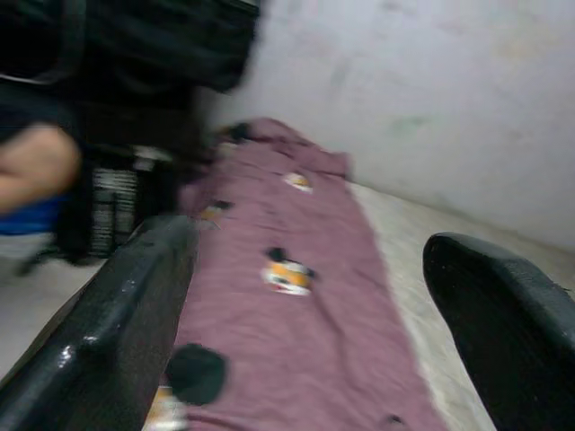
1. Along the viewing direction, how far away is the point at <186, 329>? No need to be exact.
0.53 m
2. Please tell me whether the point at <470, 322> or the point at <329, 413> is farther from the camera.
the point at <329, 413>
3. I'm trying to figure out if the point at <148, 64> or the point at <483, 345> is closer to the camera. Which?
the point at <483, 345>
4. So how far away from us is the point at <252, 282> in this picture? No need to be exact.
0.65 m
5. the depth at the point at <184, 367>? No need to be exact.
0.47 m
